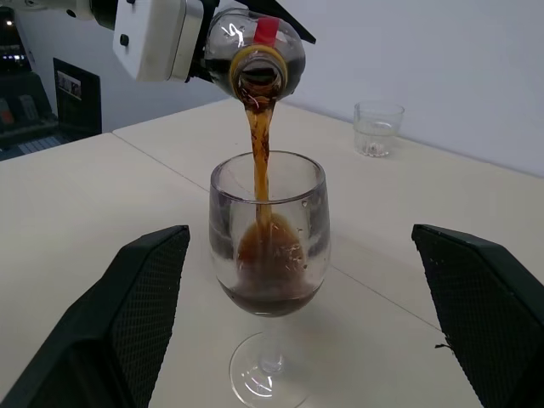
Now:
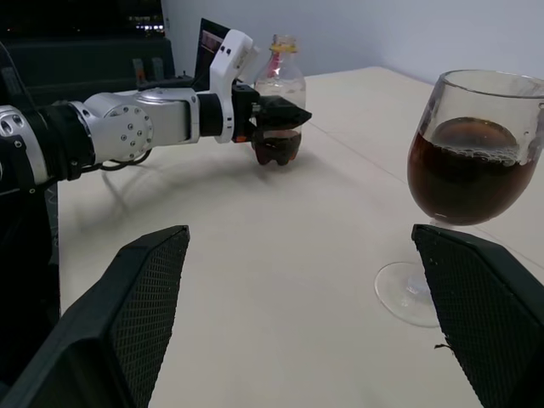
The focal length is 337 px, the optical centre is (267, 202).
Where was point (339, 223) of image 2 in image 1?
[198, 297]
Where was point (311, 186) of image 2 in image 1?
hidden
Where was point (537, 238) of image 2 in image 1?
[391, 268]
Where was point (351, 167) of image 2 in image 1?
hidden
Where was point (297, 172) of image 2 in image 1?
hidden
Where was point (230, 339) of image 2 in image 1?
out of view
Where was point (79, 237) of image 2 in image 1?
out of view
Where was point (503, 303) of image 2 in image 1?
on the gripper
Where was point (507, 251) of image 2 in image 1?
on the gripper
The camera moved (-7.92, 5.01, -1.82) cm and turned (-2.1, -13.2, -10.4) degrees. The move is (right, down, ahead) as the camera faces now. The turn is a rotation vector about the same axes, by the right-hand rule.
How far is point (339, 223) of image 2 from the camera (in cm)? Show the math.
Match in image 1: (198, 297)
Lens distortion: small
Corrected for the turn = (198, 297) rotated by (2.1, 13.2, 10.4) degrees = (262, 275)
Shift in x = 262 − 339 = -77 px
Pixels from centre = 262 − 267 = -5 px
Depth = (focal length × move right − pixels from centre × move ahead) / shift = (337 × (-7.92) − (-5) × (-1.82)) / (-77) = (-2669.04 − 9.1) / (-77) = -2678.14 / (-77) = 34.8 cm
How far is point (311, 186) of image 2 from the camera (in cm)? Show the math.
Match in image 1: hidden, so can't triangulate
Depth ≈ 40.3 cm
